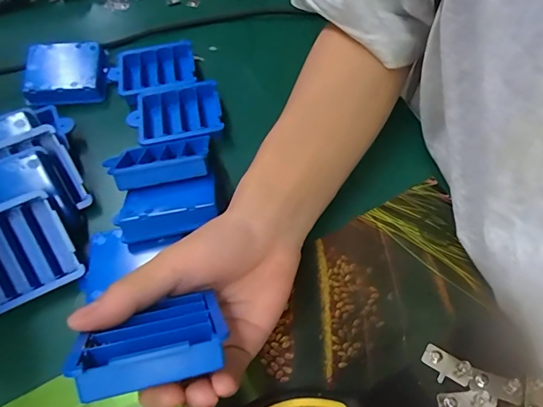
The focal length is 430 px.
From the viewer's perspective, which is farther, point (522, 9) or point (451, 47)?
point (451, 47)

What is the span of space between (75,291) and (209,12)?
34.1cm

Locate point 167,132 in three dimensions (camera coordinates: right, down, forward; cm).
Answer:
(-8.7, -5.9, 37.3)

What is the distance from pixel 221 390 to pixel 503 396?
0.550ft

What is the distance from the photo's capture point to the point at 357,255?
0.984 feet

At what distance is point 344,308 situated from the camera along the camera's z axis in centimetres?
27.9

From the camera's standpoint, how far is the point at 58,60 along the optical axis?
41.4 centimetres

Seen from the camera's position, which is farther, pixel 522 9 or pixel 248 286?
pixel 248 286

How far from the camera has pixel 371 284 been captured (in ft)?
0.942

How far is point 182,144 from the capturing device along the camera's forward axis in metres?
0.357

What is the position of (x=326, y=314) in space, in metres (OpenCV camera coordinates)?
(0.037, 0.073, 0.277)

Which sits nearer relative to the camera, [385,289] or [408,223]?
[385,289]

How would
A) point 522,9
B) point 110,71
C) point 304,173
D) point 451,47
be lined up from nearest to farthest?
point 522,9
point 451,47
point 304,173
point 110,71

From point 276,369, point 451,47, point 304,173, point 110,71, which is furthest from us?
point 110,71

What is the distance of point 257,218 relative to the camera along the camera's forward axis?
0.858 ft

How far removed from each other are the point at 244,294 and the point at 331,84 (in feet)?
0.568

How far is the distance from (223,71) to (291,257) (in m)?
0.249

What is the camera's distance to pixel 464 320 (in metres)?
0.264

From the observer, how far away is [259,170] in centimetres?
28.7

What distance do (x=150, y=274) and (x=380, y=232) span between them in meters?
0.165

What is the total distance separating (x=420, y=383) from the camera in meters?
0.247

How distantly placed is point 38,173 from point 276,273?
0.182m

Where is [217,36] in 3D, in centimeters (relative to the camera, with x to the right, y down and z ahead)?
(-5.5, -17.5, 46.3)
